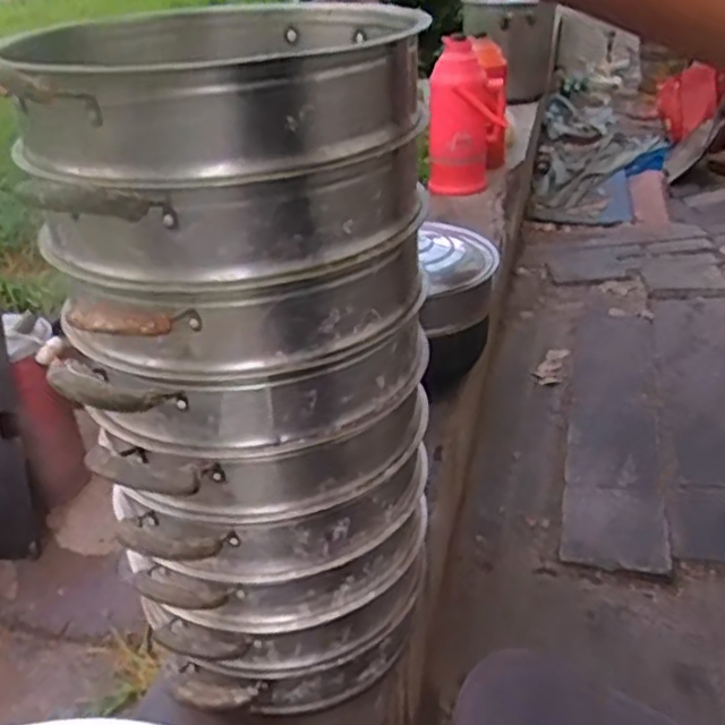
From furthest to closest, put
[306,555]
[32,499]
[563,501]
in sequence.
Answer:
[563,501] → [32,499] → [306,555]

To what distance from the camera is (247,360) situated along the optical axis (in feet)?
1.76

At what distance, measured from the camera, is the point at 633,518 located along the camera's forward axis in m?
1.35

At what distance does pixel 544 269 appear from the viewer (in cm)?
236.3

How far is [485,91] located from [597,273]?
64.7 centimetres

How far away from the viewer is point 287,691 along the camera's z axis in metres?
0.72

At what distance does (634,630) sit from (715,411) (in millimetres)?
639

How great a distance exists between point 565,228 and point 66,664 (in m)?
2.26

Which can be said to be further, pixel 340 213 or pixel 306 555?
pixel 306 555

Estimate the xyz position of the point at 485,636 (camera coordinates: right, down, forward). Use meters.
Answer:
(0.194, 0.431, 1.174)

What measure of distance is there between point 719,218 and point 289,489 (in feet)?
8.28

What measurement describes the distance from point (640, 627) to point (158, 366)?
37.19 inches

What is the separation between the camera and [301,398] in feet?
1.87

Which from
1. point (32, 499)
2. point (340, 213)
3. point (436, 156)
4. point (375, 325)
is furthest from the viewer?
point (436, 156)

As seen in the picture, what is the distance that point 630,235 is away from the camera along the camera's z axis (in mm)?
2570

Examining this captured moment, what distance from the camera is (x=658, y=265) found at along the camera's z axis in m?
2.31

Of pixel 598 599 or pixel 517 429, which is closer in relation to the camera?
pixel 598 599

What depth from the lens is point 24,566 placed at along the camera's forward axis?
111.0 centimetres

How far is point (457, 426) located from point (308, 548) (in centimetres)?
65.4

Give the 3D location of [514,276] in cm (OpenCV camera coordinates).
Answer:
(46.3, -25.9, 230.6)

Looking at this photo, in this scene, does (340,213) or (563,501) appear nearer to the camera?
(340,213)

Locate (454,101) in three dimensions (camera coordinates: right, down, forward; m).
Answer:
(0.246, -0.696, 2.038)

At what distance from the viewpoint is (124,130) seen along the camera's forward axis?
493mm
